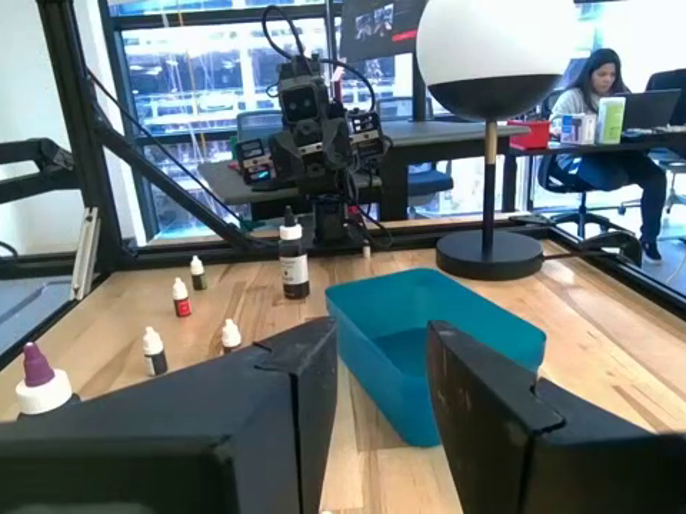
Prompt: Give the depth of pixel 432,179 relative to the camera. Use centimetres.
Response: 327 cm.

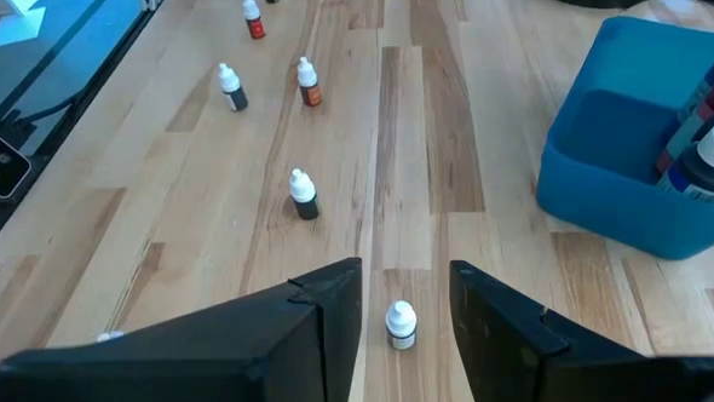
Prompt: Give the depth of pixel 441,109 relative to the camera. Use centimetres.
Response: 37 cm.

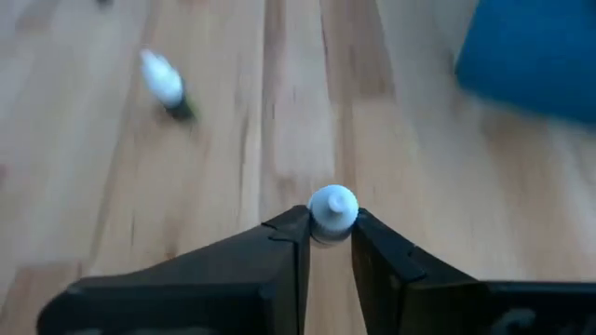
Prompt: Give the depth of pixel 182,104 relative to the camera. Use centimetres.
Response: 18 cm.

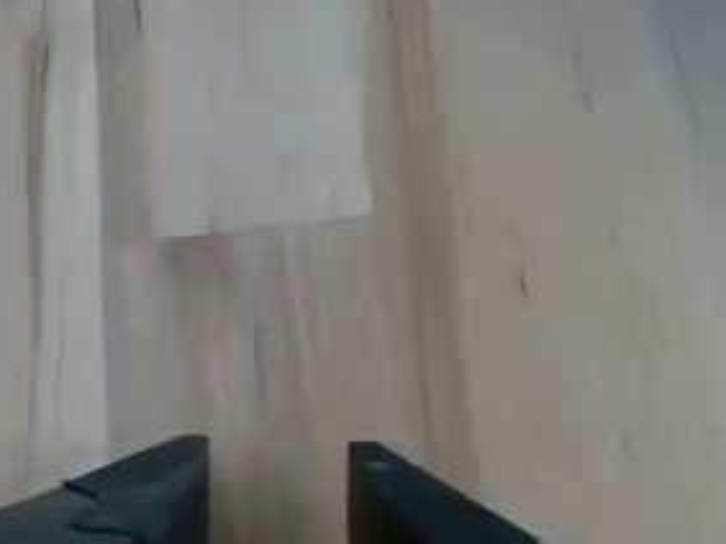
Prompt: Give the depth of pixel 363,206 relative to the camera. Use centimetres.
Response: 13 cm.

